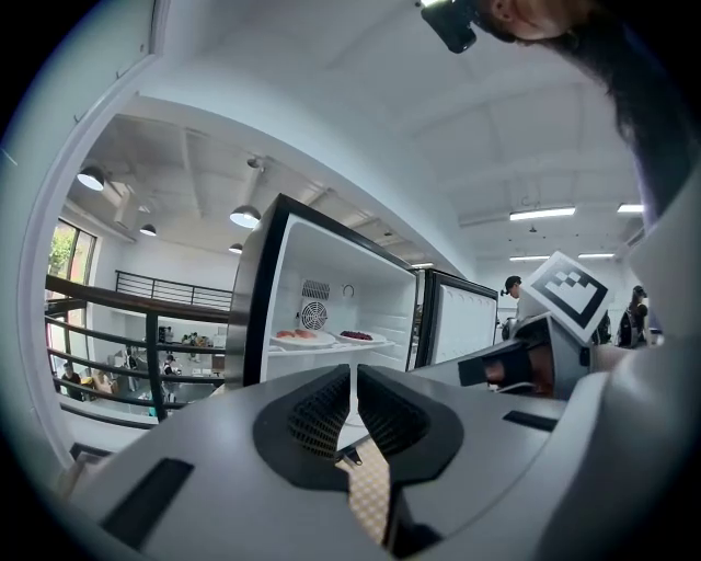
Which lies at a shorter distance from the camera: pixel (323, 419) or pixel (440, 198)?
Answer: Pixel (323, 419)
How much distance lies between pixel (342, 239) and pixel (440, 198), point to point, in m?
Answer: Roughly 3.54m
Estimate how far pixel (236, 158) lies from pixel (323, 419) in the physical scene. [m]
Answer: Roughly 3.81m
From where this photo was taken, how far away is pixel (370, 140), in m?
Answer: Roughly 1.57m
